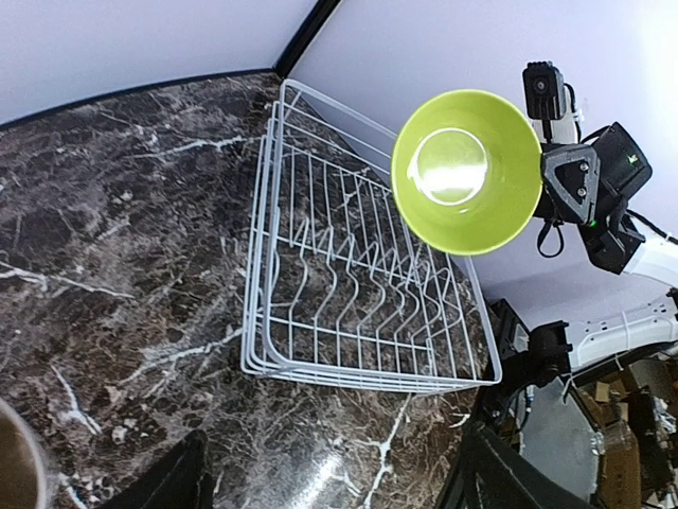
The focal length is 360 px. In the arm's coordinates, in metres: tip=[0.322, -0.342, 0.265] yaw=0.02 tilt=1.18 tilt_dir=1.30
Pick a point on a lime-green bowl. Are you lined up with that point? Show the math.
Lime-green bowl: pixel (467, 153)
Going straight down, the gripper lands at: (173, 471)
Offset right in the image ≈ 0.102 m
Offset up in the image ≈ 0.190 m
Image right, in the arm's axes = (cos(yaw), sin(yaw)) = (cos(0.02), sin(0.02)) = (1.000, 0.020)
Image up, in the arm's axes = (-sin(yaw), cos(yaw)) = (-0.020, 1.000)
Move = offset right × image right + offset up × image up = 0.102 × (1.000, 0.020) + 0.190 × (-0.020, 1.000) = (0.098, 0.192) m
Target = tip + move = (0.322, -0.342) + (0.098, 0.192) = (0.420, -0.150) m
Length of the move = √(0.098² + 0.192²) = 0.216 m
Lined up (within 0.02 m)? 0.216 ≥ 0.02, so no
